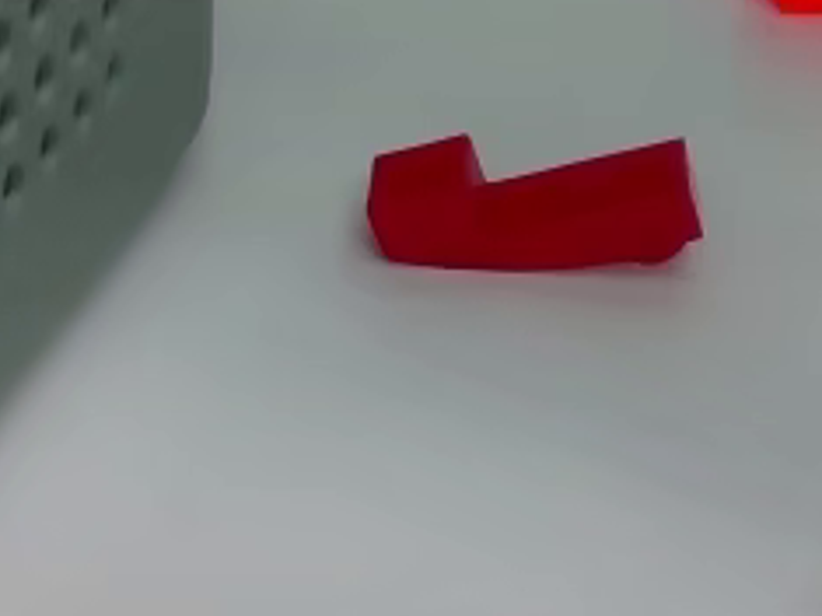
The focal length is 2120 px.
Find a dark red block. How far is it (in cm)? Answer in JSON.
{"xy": [624, 208], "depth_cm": 31.4}
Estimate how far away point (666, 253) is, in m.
0.32
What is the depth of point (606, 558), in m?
0.27
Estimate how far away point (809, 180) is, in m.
0.34
